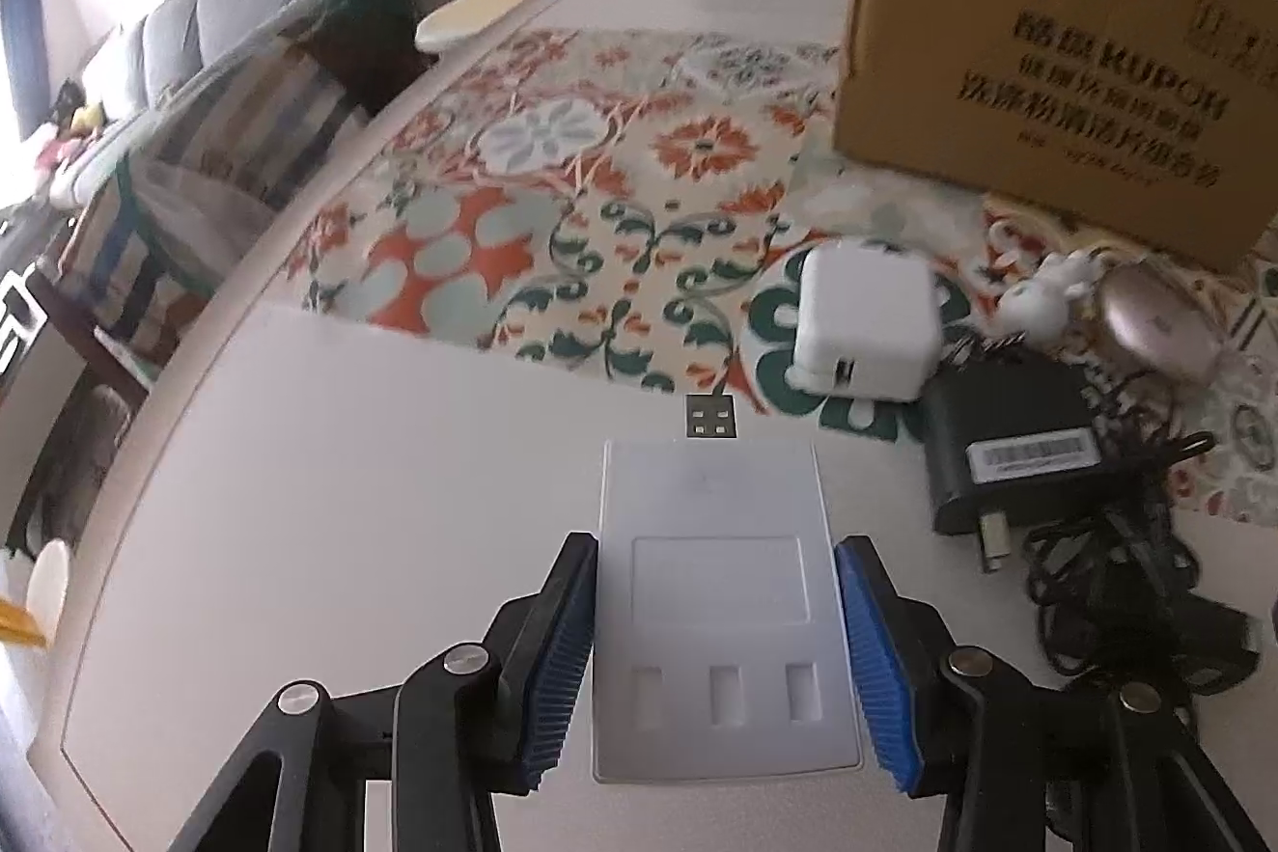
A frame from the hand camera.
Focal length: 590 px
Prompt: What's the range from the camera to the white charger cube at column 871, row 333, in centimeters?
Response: Approx. 16.8 cm.

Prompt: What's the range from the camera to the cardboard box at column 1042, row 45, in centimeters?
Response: Approx. 17.8 cm.

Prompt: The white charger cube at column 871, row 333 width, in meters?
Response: Approx. 0.044 m.

